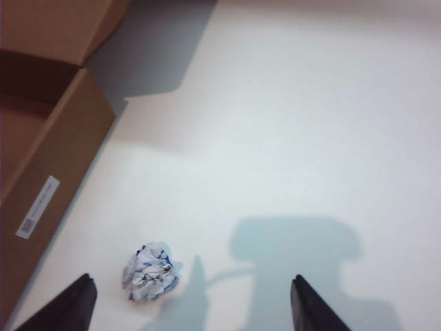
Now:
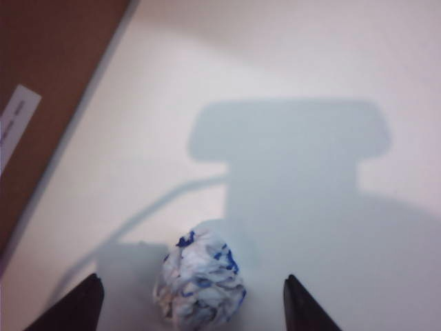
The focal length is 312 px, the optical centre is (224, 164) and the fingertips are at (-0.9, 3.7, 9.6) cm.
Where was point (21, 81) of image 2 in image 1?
[51, 173]
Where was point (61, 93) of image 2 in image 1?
[69, 181]
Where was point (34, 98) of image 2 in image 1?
[56, 182]
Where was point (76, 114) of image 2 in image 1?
[76, 194]
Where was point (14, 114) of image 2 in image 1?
[46, 191]
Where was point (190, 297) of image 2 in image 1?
[141, 273]
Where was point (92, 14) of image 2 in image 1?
[87, 138]
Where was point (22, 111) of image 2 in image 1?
[50, 189]
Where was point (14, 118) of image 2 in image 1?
[46, 193]
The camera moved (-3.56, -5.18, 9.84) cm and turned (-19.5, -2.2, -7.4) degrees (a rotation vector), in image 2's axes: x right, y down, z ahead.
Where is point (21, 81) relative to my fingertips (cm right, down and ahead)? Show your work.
In image 1: (51, 173)
Lens distortion: small
Without the rotation = (51, 173) rotated by (19.5, 2.2, 7.4) degrees = (64, 42)
Parallax in x = 64 - 21 = 43 px
Pixels from centre = 64 - 224 = -160 px
Depth = (focal length * move right - pixels from centre * move ahead) / parallax = (312 * (-3.56) - (-160) * 9.84) / 43 = (-1110.72 - (-1574.4)) / 43 = 463.68 / 43 = 10.8 cm
Right of the camera = (x - centre x) * depth / focal length = (21 - 224) * 10.8 / 312 = -7.0 cm
Down from the camera = (y - centre y) * depth / focal length = (81 - 164) * 10.8 / 312 = -2.9 cm
From the fingertips = (right, down, depth) - fingertips = (-7.0, -2.9, 10.8) - (-0.9, 3.7, 9.6) = (-6.1, -6.6, 1.2) cm
Would the fingertips close on that exact spot? no
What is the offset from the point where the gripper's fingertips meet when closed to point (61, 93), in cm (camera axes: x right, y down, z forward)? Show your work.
In image 1: (69, 181)
Lens distortion: small
Without the rotation = (69, 181) rotated by (19.5, 2.2, 7.4) degrees = (82, 53)
Parallax in y = 53 - 93 = -40 px
Pixels from centre = 53 - 164 = -111 px
Depth = (focal length * move down - pixels from centre * move ahead) / parallax = (312 * (-5.18) - (-111) * 9.84) / (-40) = (-1616.16 - (-1092.24)) / (-40) = -523.92 / (-40) = 13.1 cm
Right of the camera = (x - centre x) * depth / focal length = (61 - 224) * 13.1 / 312 = -6.8 cm
Down from the camera = (y - centre y) * depth / focal length = (93 - 164) * 13.1 / 312 = -3.0 cm
From the fingertips = (right, down, depth) - fingertips = (-6.8, -3.0, 13.1) - (-0.9, 3.7, 9.6) = (-5.9, -6.7, 3.5) cm
Would the fingertips close on that exact spot? no
